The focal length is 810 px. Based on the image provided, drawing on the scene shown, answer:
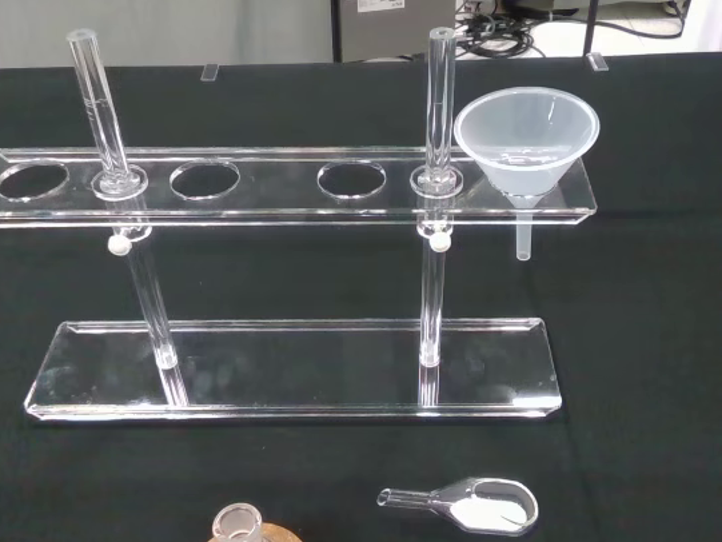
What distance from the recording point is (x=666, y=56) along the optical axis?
1054 millimetres

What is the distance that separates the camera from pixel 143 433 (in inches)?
24.19

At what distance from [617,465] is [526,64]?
24.10 inches

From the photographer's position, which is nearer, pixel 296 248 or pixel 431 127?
pixel 431 127

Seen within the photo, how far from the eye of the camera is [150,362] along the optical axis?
26.18 inches

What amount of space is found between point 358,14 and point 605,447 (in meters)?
1.440

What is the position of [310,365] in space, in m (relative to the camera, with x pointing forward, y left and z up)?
(0.658, 0.041, -0.076)

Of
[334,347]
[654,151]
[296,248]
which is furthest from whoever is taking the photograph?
[654,151]

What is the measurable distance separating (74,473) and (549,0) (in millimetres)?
2401

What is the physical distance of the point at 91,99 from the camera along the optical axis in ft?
1.635

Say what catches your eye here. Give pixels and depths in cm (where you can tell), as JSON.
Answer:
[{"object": "transparent funnel stand", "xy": [270, 187]}, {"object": "small round flask", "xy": [238, 534], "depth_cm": 46.6}, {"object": "small clear scoop", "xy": [474, 506]}, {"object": "clear funnel", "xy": [526, 143]}]

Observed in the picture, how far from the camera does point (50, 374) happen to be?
65.7 cm

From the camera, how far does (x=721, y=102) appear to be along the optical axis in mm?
965

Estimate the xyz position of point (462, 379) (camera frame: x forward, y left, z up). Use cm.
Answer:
(64.4, -8.0, -8.6)

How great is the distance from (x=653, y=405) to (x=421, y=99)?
49.5 cm

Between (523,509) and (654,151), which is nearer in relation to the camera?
(523,509)

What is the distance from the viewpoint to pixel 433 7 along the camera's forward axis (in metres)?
1.892

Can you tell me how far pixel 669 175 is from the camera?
85.2 centimetres
